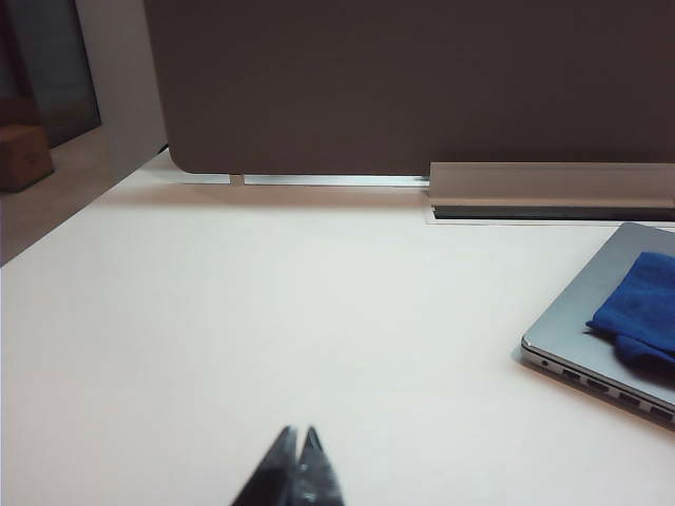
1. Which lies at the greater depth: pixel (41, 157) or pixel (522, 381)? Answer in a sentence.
Seen from the camera, of pixel (41, 157) and pixel (522, 381) the further one is pixel (41, 157).
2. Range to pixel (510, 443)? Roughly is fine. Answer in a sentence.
Pixel (510, 443) is at a depth of 327 millimeters.
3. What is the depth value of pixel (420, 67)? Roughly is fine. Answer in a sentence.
The distance between the lens and pixel (420, 67) is 693 millimeters.
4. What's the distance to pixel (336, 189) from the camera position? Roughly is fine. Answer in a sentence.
The distance between the lens and pixel (336, 189) is 804 millimeters.
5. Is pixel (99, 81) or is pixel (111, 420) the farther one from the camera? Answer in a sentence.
Measured from the camera, the farther of pixel (99, 81) and pixel (111, 420) is pixel (99, 81).
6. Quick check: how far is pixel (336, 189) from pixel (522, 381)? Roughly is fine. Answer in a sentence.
Taking depth into account, pixel (336, 189) and pixel (522, 381) are 497 millimeters apart.
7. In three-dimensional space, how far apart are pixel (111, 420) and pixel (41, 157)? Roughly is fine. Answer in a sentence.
The 3D distance between pixel (111, 420) and pixel (41, 157) comes to 3230 millimeters.
